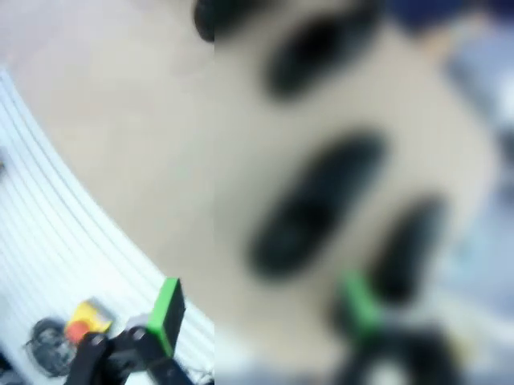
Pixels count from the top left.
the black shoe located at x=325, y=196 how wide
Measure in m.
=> 0.085 metres
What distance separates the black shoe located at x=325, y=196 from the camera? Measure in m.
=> Roughly 0.428 metres from the viewpoint.
